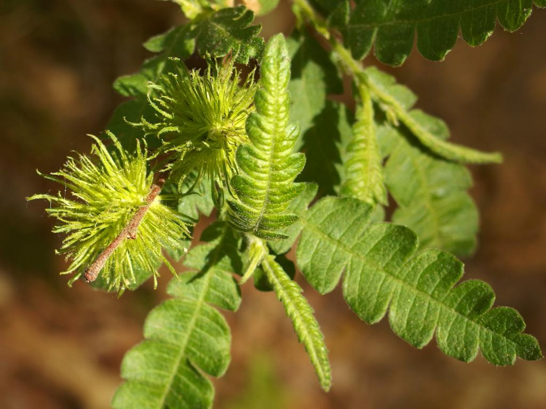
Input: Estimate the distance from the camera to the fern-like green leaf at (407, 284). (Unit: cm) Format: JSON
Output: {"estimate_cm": 13.0}
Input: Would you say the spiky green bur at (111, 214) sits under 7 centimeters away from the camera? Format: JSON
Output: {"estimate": false}
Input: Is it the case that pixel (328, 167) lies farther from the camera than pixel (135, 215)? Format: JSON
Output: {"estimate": true}
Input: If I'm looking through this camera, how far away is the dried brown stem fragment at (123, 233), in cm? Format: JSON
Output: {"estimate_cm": 12.0}
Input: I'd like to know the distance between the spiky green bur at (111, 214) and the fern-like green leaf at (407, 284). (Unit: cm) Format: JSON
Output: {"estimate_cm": 4.7}
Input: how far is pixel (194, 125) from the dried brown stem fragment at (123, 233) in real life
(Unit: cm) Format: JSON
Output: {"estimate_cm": 1.9}
